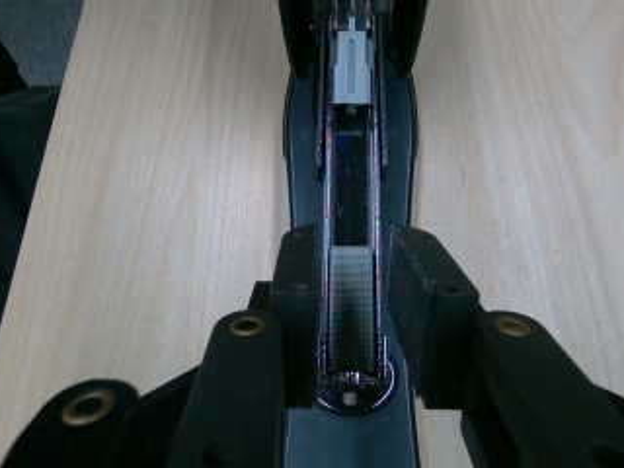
### From where the camera is, is the spot at pixel <281, 182> the more distant one compared to the spot at pixel <346, 43>? Reply YES or NO.
YES

### Which one is more distant from the lens: the spot at pixel <170, 84> or the spot at pixel <379, 412>?
spot at pixel <170, 84>

### Give me the range from the camera to the spot at pixel <55, 350>. I need it in cm. Just the number.
16.0

### Could you estimate how far the spot at pixel <143, 194> is from the camera in cm? Just the number.
17.8

